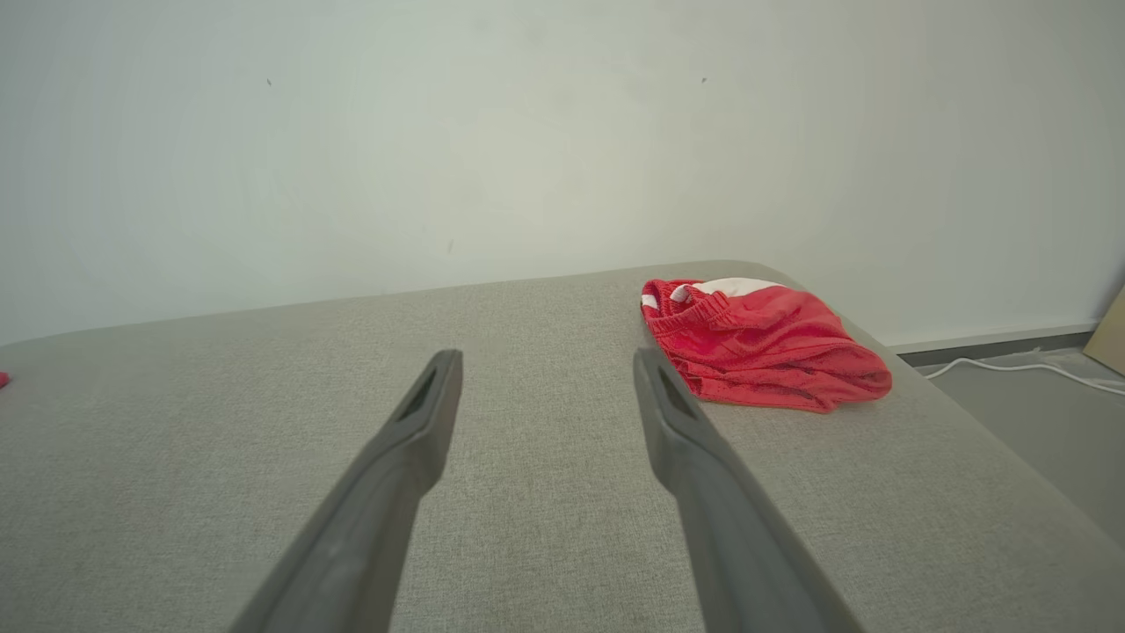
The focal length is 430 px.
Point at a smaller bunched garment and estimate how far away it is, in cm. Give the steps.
Pixel: (760, 343)
Opposite edges: (651, 333), (876, 354)
Size in the image = √((876 − 651)² + (354 − 333)²) = 226 px
True size ≈ 15.1 cm
Depth = focal length × true size / size in the image = 430 × 15.1 / 226 = 28.7 cm
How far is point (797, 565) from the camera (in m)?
0.057
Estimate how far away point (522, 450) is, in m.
0.274
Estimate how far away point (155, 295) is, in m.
0.634
